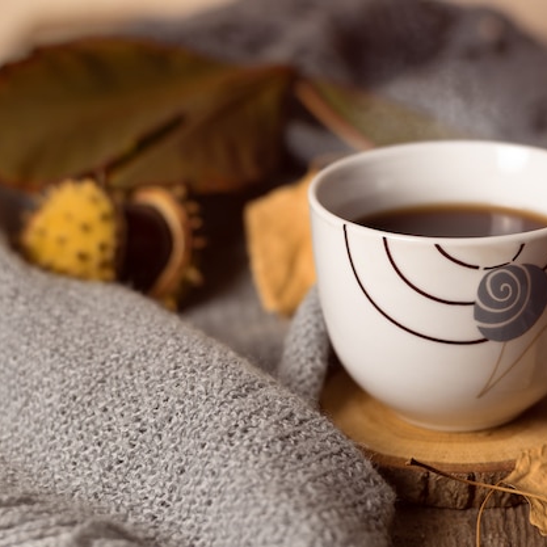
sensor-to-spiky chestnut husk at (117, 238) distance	0.471 metres
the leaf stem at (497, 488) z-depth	0.385 metres
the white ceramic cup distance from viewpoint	0.372 metres
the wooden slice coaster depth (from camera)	0.404 metres
